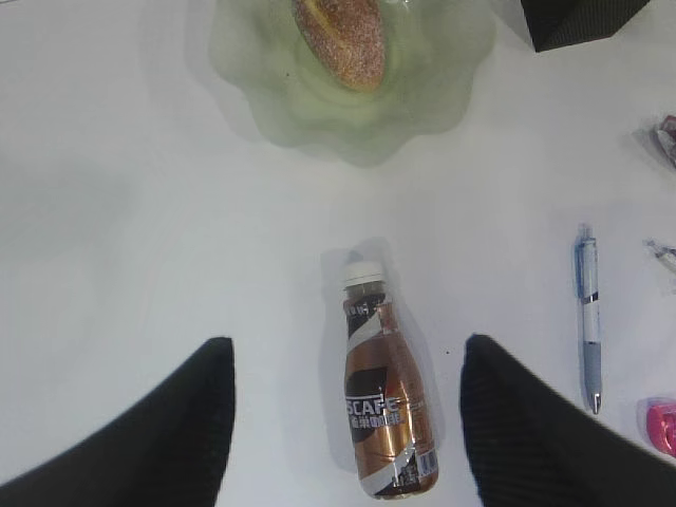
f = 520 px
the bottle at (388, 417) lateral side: Right.
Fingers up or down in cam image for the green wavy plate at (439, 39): Up.
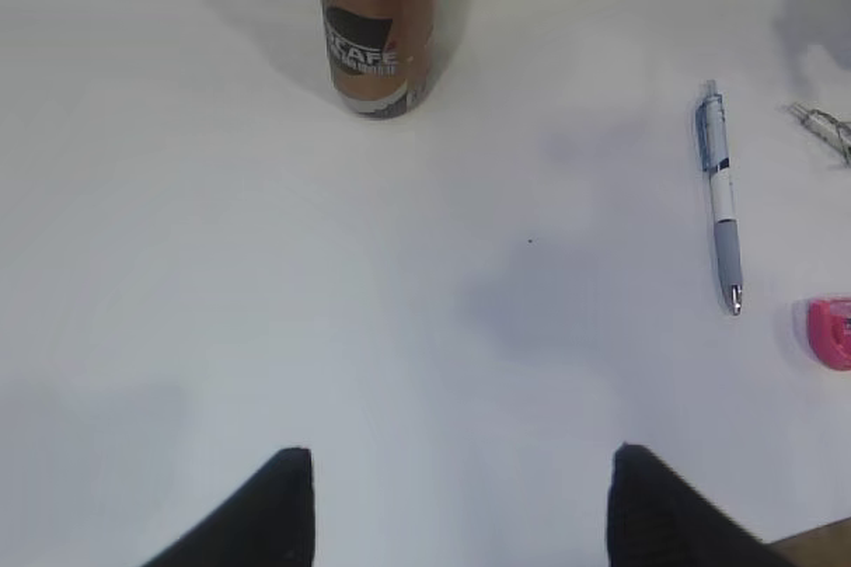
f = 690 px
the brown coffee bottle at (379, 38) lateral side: Left.
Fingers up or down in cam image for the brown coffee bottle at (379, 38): Up.
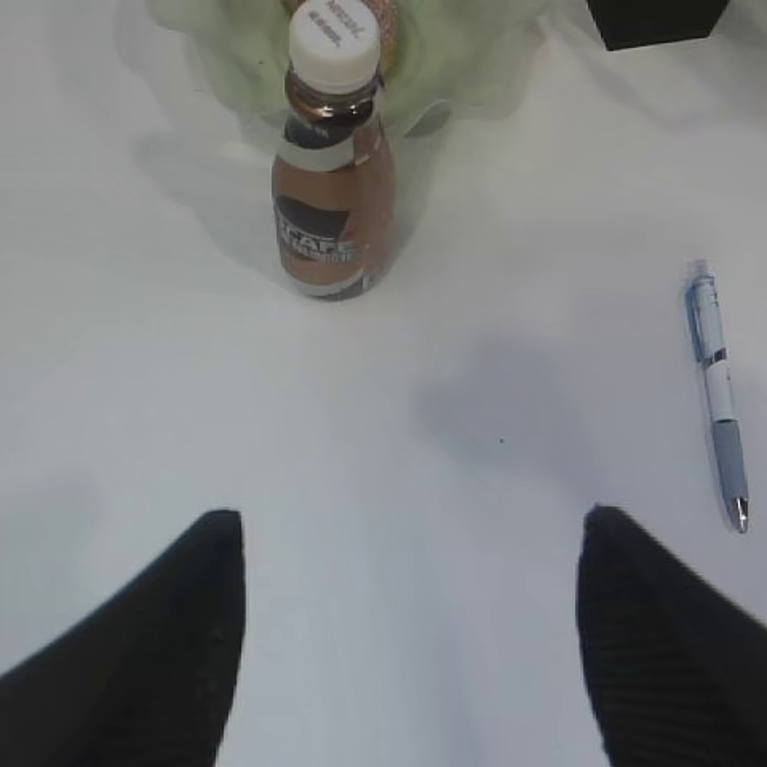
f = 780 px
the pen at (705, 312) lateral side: Right.
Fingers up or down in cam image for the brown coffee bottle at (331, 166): Up.
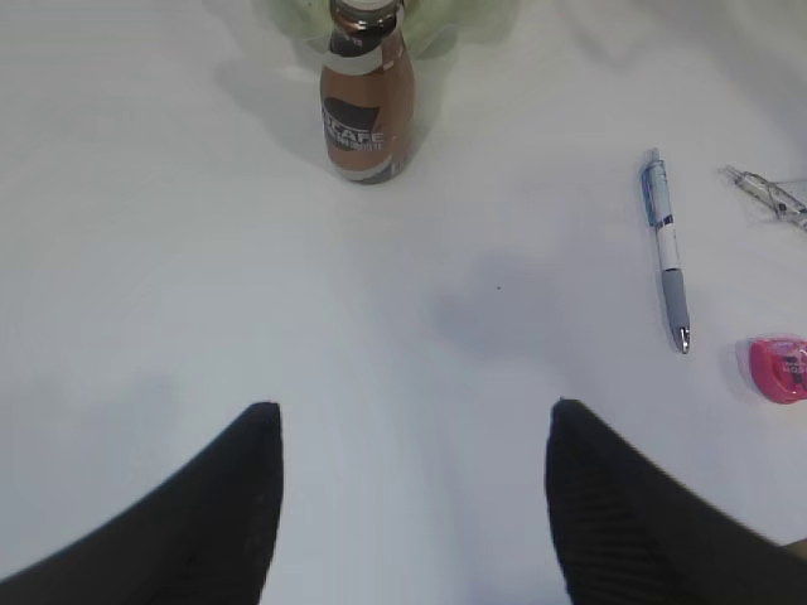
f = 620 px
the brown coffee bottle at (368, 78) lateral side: Left.
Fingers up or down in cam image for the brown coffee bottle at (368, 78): Up.
